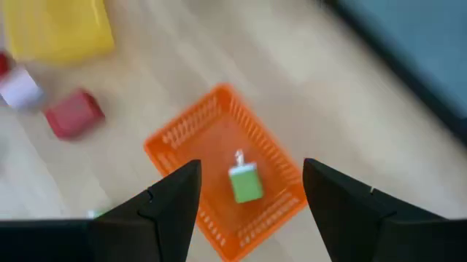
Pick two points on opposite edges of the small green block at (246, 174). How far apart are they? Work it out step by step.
Physical size: about 3.1 cm
Edges: (230, 178), (257, 172)
Size in pixels = sqrt((257 - 230)^2 + (178 - 172)^2) = 28 px
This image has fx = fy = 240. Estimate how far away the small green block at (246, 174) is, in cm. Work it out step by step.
Depth = focal length * physical size / size in pixels = 240 * 3.1 / 28 = 26.6 cm
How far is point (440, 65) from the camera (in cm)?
30.2
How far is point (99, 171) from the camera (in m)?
0.307
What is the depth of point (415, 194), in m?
0.278
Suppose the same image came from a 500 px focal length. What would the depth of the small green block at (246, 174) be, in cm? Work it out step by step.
Depth = focal length * physical size / size in pixels = 500 * 3.1 / 28 = 55.4 cm
